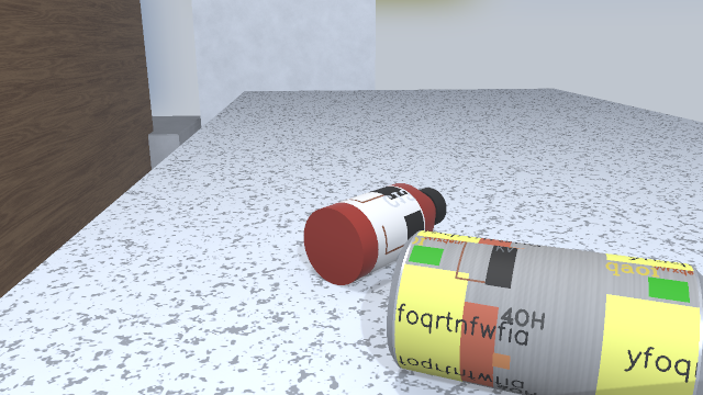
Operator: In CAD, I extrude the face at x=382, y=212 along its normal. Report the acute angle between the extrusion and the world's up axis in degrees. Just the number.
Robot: 41
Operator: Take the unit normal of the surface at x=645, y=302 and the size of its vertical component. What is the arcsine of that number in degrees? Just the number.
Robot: 51
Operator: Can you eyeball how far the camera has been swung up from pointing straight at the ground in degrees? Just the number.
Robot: 74
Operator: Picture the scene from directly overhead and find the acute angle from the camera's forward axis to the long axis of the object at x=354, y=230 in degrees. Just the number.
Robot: 40
